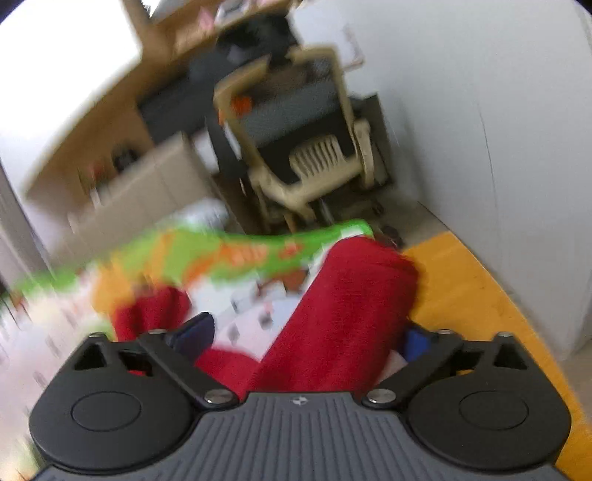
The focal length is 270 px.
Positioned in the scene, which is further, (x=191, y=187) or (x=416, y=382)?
(x=191, y=187)

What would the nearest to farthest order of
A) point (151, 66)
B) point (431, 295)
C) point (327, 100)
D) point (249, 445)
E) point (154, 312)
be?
point (249, 445) → point (431, 295) → point (154, 312) → point (327, 100) → point (151, 66)

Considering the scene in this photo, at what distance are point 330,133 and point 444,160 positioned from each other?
0.420 meters

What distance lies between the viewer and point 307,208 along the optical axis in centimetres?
92.5

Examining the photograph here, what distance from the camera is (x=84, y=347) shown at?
64mm

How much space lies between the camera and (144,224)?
128.5 cm

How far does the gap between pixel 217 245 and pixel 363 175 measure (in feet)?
1.934

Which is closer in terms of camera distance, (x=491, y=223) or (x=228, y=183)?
(x=491, y=223)

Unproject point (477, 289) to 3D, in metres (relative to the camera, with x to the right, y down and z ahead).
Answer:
(0.159, 0.035, 0.208)

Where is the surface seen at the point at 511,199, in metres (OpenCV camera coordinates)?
(0.543, -0.131, 0.544)

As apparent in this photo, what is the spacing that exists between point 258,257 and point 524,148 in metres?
0.619

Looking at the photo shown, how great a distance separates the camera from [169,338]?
8.8 cm

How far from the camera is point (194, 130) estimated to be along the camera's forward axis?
4.757ft

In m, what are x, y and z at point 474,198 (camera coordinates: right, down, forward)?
(0.557, -0.166, 0.742)

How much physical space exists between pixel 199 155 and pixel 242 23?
2.335 ft

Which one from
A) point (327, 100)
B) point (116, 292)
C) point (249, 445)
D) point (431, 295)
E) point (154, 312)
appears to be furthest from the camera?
point (327, 100)

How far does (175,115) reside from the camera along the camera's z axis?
1.414m

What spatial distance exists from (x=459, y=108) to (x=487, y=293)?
641 mm

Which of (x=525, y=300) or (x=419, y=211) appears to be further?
(x=419, y=211)

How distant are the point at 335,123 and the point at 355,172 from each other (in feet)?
0.656

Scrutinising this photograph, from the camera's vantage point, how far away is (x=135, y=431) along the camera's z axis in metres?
0.040

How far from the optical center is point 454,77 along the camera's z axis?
52.4cm

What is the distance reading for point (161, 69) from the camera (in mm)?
1274
